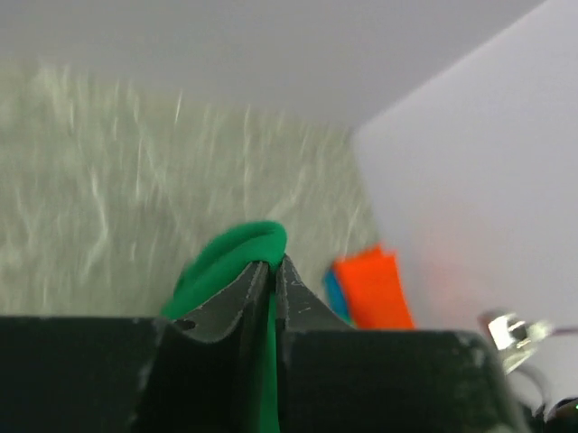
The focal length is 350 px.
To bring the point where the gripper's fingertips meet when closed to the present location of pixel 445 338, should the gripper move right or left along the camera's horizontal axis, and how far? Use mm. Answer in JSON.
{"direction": "right", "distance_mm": 21}

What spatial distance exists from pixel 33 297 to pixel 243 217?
1.150 feet

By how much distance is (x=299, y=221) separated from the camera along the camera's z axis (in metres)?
0.77

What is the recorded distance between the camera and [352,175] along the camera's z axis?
972 mm

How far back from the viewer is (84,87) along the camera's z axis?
0.55 metres

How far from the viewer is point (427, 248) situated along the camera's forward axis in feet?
2.75

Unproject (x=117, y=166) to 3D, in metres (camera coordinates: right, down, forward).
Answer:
(-0.270, -0.084, 0.560)

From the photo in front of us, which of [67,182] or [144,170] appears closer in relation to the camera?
[67,182]

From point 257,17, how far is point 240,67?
3.96 inches

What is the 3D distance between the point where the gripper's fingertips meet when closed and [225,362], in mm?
94

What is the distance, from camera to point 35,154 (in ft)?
1.61

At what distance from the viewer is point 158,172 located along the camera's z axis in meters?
0.60

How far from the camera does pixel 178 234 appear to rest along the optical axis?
1.898 ft

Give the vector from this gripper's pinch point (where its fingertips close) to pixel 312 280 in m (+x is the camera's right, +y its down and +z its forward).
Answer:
(0.056, 0.110, 0.576)

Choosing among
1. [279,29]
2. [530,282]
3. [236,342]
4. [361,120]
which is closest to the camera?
[236,342]

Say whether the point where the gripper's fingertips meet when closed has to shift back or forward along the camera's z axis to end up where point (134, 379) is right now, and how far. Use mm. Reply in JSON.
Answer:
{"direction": "back", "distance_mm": 118}

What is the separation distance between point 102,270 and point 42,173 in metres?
0.16

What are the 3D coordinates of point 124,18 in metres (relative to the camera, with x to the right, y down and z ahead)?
(-0.221, -0.271, 0.472)

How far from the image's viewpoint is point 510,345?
1.315ft

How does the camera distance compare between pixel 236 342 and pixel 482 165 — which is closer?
pixel 236 342

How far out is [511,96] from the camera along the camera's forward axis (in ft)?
2.30

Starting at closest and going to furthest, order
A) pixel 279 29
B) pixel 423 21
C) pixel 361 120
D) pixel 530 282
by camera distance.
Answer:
pixel 279 29 < pixel 423 21 < pixel 530 282 < pixel 361 120

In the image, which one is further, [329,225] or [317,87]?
[329,225]

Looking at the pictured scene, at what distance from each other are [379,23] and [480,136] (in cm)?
33.1

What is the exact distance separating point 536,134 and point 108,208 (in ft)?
2.54

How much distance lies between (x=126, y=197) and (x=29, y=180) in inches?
4.95

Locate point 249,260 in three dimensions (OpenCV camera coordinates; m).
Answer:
(-0.016, 0.017, 0.147)
